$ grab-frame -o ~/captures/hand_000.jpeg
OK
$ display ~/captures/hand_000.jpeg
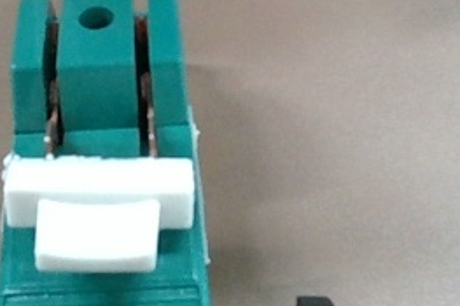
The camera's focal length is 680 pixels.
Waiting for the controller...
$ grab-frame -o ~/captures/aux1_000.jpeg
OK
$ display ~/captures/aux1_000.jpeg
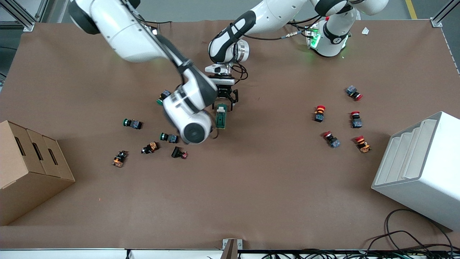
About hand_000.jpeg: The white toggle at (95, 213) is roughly 0.014 metres across.
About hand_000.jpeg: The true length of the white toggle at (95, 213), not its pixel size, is 0.024 metres.
